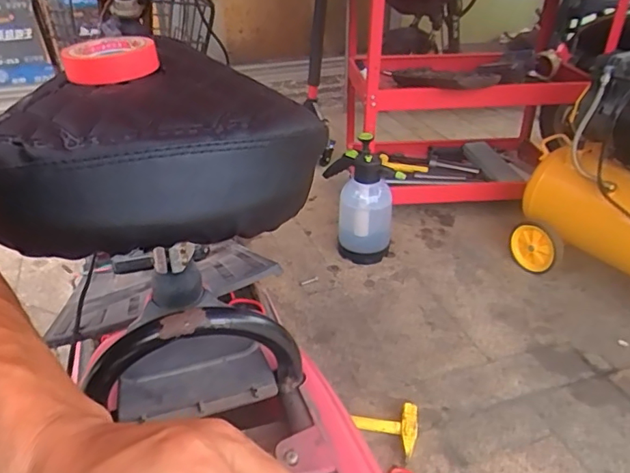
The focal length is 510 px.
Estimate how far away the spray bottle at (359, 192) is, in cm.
141.7
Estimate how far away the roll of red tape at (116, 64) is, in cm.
32.4
